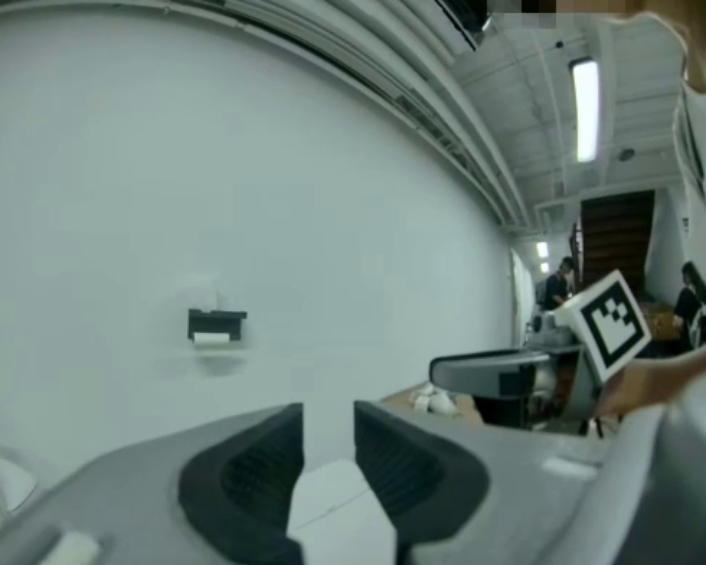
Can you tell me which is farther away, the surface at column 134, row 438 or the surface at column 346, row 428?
surface at column 346, row 428
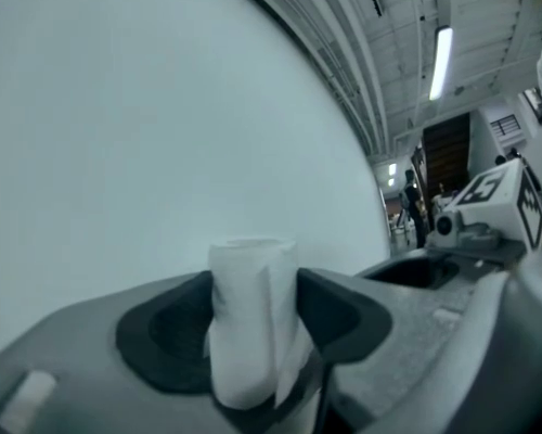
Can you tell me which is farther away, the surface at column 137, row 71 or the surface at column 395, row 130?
surface at column 395, row 130
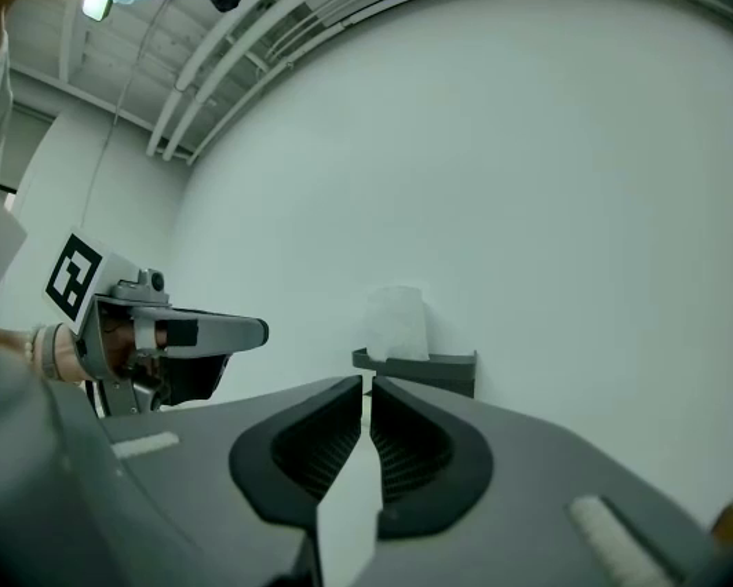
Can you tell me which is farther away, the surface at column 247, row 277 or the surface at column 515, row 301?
surface at column 247, row 277
